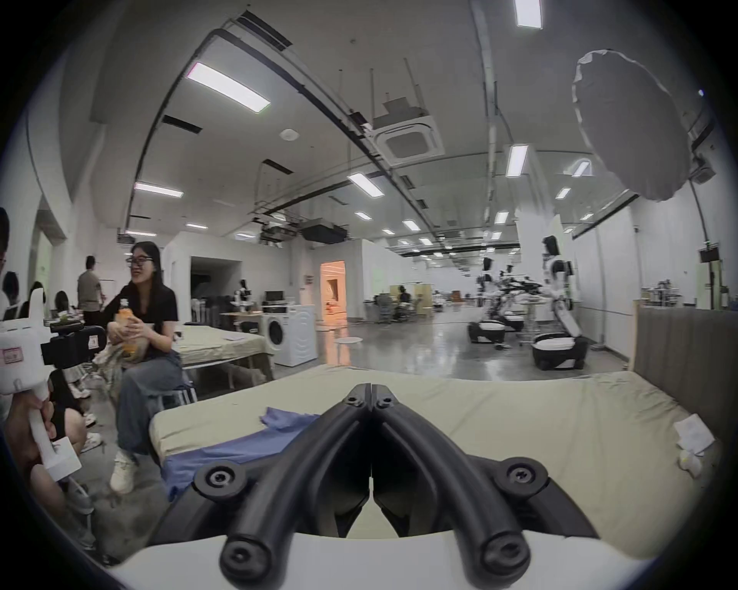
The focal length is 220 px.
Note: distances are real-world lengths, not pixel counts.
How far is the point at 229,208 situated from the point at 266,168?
331.9 cm

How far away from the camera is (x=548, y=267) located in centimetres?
200.5

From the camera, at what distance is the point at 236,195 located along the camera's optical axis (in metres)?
7.274

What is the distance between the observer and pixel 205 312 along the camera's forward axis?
5.700 m

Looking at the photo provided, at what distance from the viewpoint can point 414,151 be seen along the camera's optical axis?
10.203 feet

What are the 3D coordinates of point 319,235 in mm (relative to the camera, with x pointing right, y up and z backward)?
(-1801, 2188, -7641)

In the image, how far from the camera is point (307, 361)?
3.113m

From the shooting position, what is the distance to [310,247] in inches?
343.78

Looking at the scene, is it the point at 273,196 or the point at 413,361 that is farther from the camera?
the point at 273,196

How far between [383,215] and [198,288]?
8.384 m

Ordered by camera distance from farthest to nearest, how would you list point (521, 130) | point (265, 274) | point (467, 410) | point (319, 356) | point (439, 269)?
point (439, 269) → point (265, 274) → point (521, 130) → point (319, 356) → point (467, 410)

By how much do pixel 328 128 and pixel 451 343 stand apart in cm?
592.5

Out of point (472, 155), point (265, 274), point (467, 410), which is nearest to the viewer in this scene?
point (467, 410)

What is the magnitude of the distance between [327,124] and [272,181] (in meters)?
3.456

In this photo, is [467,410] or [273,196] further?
[273,196]

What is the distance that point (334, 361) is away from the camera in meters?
3.234

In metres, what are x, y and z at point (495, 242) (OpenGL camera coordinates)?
(5.156, 2.139, -7.816)

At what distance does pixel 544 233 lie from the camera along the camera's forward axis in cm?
463.5

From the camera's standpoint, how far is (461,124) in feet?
14.054

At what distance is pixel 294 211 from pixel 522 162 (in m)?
7.888

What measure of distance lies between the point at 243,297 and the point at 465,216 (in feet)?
29.126

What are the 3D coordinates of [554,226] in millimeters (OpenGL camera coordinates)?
(3247, 1204, -2786)
